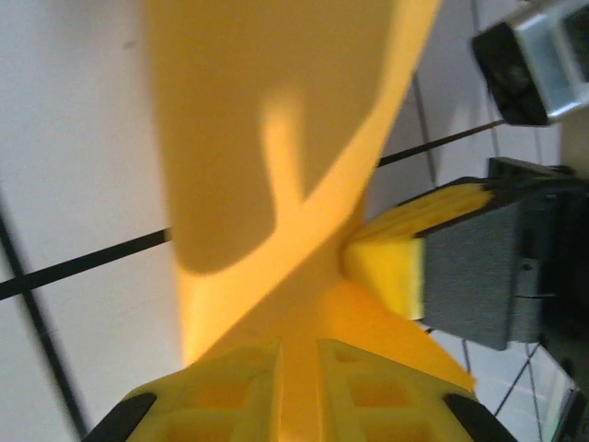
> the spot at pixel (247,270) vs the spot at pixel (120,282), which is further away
The spot at pixel (247,270).
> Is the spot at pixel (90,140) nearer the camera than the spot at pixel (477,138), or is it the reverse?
The spot at pixel (90,140).
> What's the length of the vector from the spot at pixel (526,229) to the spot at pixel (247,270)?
About 101 millimeters.
